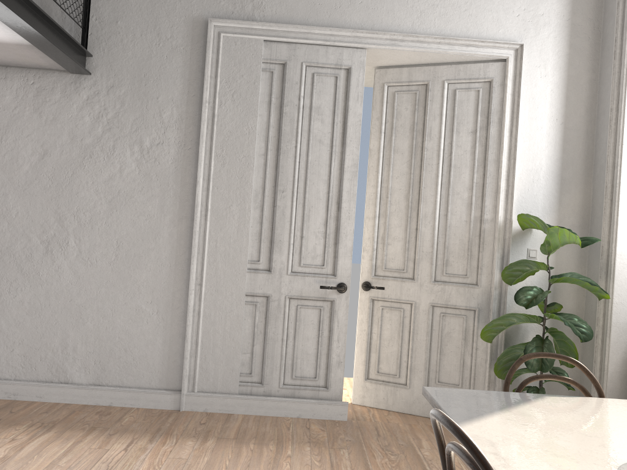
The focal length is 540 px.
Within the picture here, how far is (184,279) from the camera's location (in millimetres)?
4067

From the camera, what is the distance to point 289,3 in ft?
13.5

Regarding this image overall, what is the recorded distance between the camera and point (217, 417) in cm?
394

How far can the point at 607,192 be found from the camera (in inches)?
153

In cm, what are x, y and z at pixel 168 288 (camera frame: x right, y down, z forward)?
(-108, 37, 407)

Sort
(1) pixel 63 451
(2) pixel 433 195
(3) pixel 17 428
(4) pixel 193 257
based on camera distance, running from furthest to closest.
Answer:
(2) pixel 433 195, (4) pixel 193 257, (3) pixel 17 428, (1) pixel 63 451

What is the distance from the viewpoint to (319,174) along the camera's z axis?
4.14 metres

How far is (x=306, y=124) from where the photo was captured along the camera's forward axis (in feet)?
13.6

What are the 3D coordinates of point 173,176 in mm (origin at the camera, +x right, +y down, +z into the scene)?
(-1050, -474, 4074)

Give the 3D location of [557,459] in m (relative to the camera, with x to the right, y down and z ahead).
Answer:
(0.64, 0.58, 1.42)

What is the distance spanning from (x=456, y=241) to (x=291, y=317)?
1421 millimetres

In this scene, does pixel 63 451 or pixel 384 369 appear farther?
pixel 384 369

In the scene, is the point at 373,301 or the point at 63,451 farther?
the point at 373,301

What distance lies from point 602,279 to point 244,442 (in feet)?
8.94

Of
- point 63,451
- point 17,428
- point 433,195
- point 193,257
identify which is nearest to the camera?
point 63,451

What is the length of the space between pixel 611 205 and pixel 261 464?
9.69 feet

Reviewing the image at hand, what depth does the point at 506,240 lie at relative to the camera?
13.5ft

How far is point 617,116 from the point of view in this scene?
152 inches

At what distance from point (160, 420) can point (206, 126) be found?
2.14 m

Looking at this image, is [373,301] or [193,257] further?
[373,301]

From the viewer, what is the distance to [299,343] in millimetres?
4127

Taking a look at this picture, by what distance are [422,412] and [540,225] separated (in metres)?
1.71

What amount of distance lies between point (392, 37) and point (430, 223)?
1458mm
